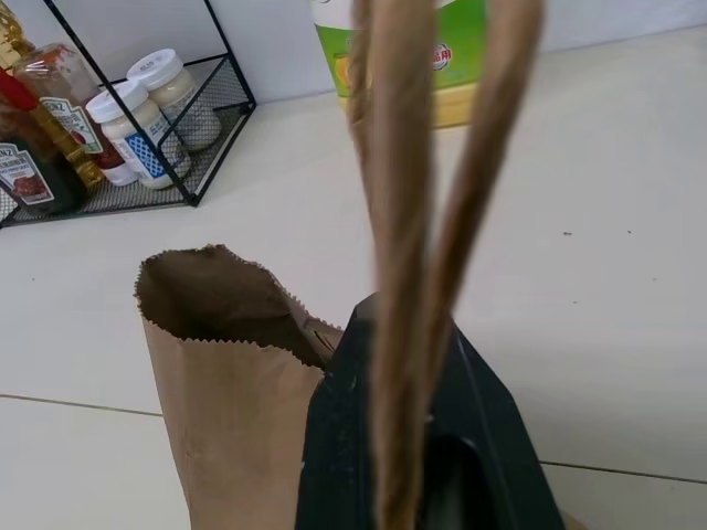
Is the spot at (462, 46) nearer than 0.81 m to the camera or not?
Yep.
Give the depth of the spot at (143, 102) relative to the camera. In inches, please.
16.5 in.
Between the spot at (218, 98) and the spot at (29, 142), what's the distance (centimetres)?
20.5 cm.
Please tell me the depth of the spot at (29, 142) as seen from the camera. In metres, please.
0.444 m.
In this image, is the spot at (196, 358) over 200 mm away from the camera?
Nope.
